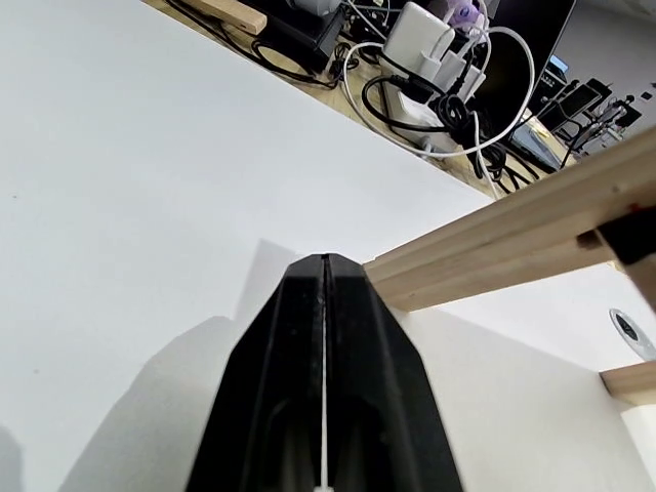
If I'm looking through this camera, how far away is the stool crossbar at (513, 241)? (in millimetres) Approx. 106mm
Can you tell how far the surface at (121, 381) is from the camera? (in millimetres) Approx. 96mm
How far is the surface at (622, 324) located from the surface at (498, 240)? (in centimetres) Approx. 29cm
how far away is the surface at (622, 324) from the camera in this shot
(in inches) Approx. 11in
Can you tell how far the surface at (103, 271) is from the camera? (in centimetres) Approx. 11cm
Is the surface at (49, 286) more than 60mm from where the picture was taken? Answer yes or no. Yes
